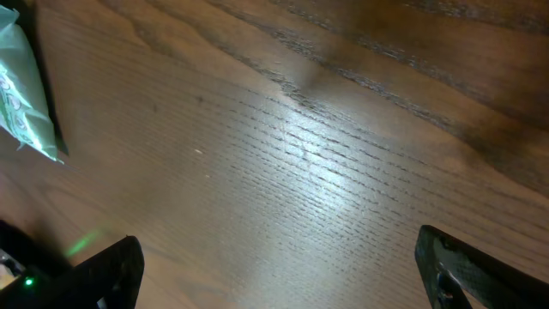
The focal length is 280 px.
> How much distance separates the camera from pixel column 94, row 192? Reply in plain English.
Pixel column 94, row 192 lies at roughly 263 mm from the camera.
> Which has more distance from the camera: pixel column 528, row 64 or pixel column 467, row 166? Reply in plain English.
Of pixel column 467, row 166 and pixel column 528, row 64, the one farther from the camera is pixel column 467, row 166.
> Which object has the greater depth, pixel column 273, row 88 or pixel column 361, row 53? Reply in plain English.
Of pixel column 273, row 88 and pixel column 361, row 53, the camera is farther from pixel column 273, row 88.
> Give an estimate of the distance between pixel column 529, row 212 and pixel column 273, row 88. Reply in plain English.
In the real scene, pixel column 529, row 212 and pixel column 273, row 88 are separated by 117 mm, point to point.
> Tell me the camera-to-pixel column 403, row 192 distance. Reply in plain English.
From where the picture was taken, pixel column 403, row 192 is about 128 mm away.
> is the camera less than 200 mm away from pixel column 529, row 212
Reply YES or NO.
YES.
